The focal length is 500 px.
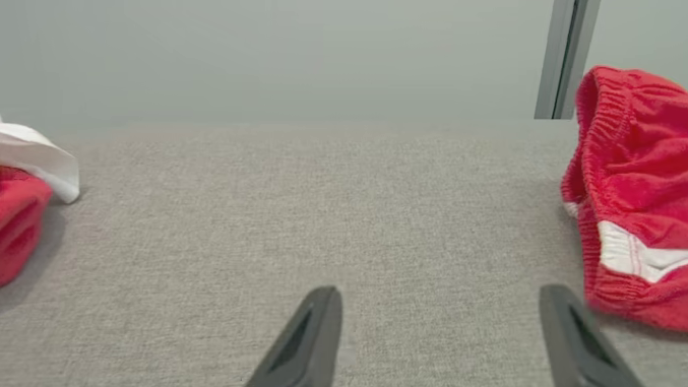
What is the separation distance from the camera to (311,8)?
0.636 metres

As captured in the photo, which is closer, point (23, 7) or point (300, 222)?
point (300, 222)

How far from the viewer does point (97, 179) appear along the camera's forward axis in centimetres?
34.8

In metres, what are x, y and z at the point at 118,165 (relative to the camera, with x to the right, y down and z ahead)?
(-0.146, -0.018, 0.369)

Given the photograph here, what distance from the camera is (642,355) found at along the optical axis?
18.6cm

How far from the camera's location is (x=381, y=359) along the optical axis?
198 mm

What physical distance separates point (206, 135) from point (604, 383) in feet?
1.239

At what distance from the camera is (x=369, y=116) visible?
0.703 metres

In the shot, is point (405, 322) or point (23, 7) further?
point (23, 7)

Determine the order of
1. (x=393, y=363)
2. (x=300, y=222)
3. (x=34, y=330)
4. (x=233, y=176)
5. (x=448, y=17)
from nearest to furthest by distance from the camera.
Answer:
(x=393, y=363)
(x=34, y=330)
(x=300, y=222)
(x=233, y=176)
(x=448, y=17)

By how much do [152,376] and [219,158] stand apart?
7.43 inches

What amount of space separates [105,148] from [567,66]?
55.5 centimetres

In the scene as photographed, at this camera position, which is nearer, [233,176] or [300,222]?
[300,222]

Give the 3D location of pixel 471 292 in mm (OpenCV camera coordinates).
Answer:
(58, 46, 225)

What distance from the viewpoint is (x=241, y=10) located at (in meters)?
0.642

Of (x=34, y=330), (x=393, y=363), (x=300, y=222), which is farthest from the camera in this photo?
(x=300, y=222)

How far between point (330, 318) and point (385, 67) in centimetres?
60.3

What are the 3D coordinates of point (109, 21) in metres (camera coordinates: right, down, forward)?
(-0.267, -0.198, 0.657)

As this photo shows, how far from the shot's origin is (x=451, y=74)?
66.9 centimetres

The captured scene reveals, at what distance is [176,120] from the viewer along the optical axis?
28.29 inches

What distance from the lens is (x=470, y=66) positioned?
0.662 metres

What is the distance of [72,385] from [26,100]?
0.614 meters

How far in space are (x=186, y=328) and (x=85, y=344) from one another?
0.038 metres
